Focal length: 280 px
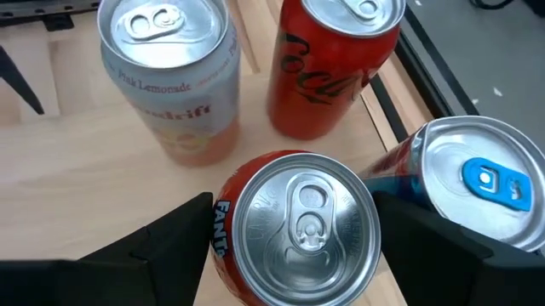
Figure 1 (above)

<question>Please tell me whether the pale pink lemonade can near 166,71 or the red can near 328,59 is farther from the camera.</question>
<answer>red can</answer>
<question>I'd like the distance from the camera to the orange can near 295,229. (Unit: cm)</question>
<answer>9.1</answer>
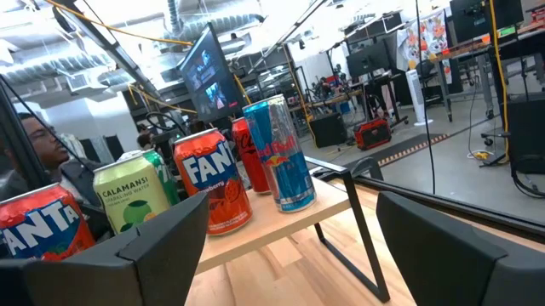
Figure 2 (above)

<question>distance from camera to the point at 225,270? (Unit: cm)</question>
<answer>52.1</answer>
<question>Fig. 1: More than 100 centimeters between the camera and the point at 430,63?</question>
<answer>Yes.</answer>
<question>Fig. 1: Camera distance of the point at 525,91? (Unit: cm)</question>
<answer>154.2</answer>
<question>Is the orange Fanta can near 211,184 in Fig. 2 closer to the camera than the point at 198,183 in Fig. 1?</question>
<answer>No.</answer>
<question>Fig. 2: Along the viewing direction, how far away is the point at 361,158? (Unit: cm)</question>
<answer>346.5</answer>
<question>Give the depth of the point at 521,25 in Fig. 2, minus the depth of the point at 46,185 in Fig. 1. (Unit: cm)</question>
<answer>204.5</answer>
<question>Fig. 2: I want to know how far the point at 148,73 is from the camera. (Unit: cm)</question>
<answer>479.3</answer>
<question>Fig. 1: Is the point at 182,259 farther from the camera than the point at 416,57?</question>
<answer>No.</answer>
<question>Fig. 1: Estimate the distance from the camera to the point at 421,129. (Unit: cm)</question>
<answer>10.5</answer>
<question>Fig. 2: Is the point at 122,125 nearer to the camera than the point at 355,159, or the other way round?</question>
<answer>point at 355,159</answer>
